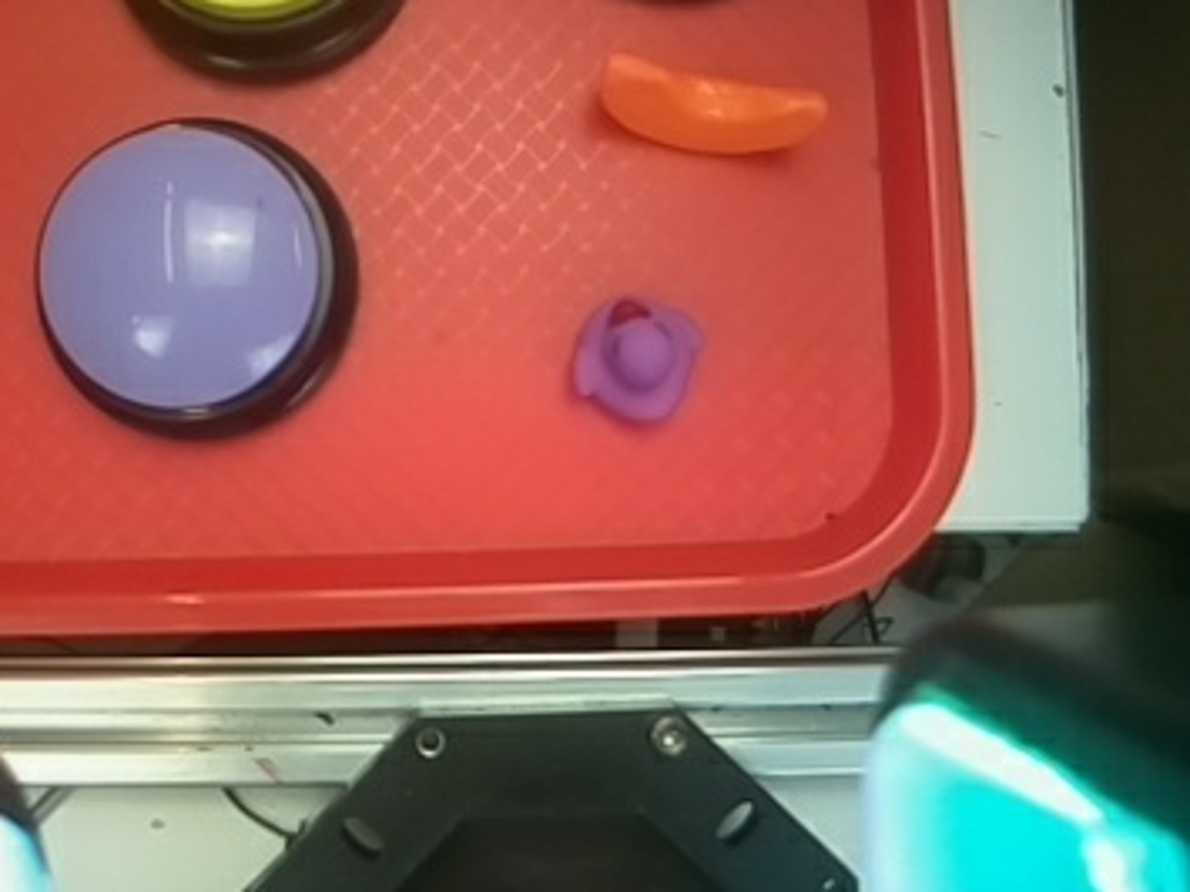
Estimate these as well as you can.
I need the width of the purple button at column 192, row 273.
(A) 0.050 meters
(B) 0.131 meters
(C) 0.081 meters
(C) 0.081 meters
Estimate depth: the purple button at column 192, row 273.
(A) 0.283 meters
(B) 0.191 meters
(A) 0.283 meters
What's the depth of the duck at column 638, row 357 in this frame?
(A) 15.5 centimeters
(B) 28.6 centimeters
(B) 28.6 centimeters
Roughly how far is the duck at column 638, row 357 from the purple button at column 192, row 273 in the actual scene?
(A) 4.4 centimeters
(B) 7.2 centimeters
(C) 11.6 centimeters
(C) 11.6 centimeters
